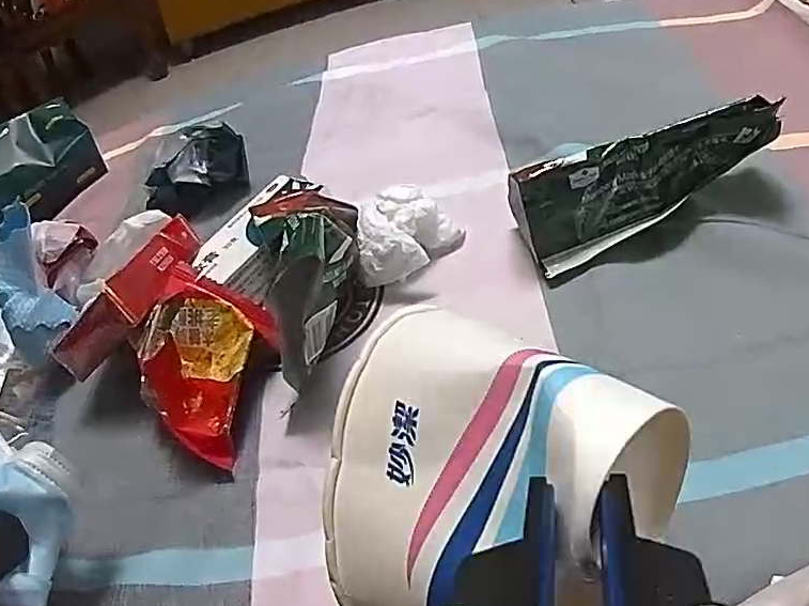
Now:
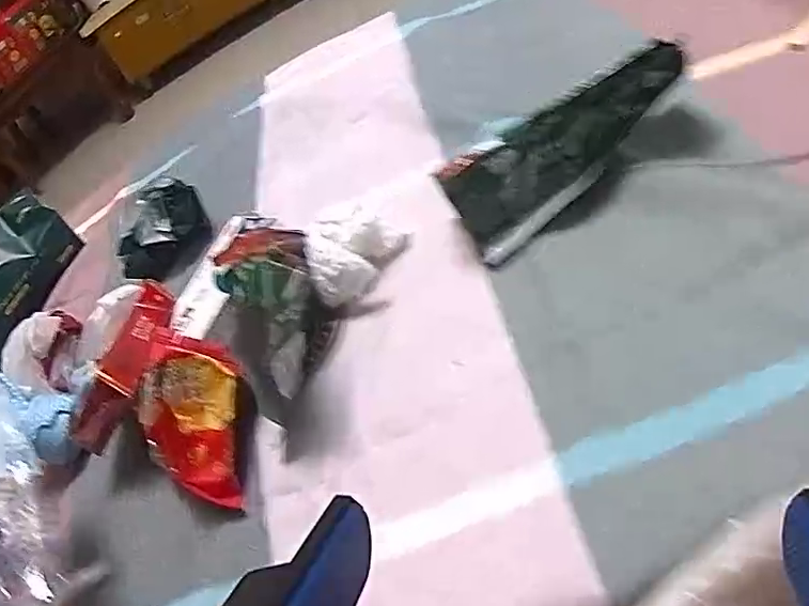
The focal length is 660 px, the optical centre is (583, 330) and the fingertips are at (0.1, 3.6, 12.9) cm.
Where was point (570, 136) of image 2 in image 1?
[654, 170]
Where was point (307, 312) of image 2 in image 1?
[345, 284]
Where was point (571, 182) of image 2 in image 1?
[644, 217]
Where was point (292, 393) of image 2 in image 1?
[313, 364]
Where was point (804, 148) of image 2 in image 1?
out of view
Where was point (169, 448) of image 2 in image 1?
[163, 390]
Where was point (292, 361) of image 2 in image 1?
[321, 330]
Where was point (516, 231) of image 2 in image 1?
[581, 252]
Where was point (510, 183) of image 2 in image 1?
[585, 202]
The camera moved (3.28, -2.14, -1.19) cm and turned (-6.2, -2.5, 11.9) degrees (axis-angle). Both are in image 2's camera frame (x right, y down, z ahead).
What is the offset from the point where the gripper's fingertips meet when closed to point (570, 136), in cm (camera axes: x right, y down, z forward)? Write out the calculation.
Same point in image 1: (654, 170)
Lens distortion: small
Without the rotation = (654, 170) rotated by (6.2, 2.5, -11.9) degrees = (642, 77)
Parallax in x = 642 - 570 = 72 px
Pixels from centre = 642 - 583 = 59 px
Depth = (focal length * move right - pixels from centre * move ahead) / parallax = (660 * 3.28 - 59 * (-1.19)) / 72 = (2164.8 - (-70.21)) / 72 = 2235.01 / 72 = 31.0 cm
Right of the camera ~ -0.6 cm
Down from the camera ~ -9.4 cm
From the fingertips = (right, down, depth) - fingertips = (-0.6, -9.4, 31.0) - (0.1, 3.6, 12.9) = (-0.7, -13.0, 18.1) cm
Is that point where the fingertips would close? no
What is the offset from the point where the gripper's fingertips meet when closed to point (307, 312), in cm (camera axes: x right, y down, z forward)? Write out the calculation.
Same point in image 1: (345, 284)
Lens distortion: too large to triangulate
Depth ~ 29.7 cm
Right of the camera ~ -13.2 cm
Down from the camera ~ -0.9 cm
From the fingertips = (right, down, depth) - fingertips = (-13.2, -0.9, 29.7) - (0.1, 3.6, 12.9) = (-13.3, -4.5, 16.8) cm
Is that point where the fingertips would close? no
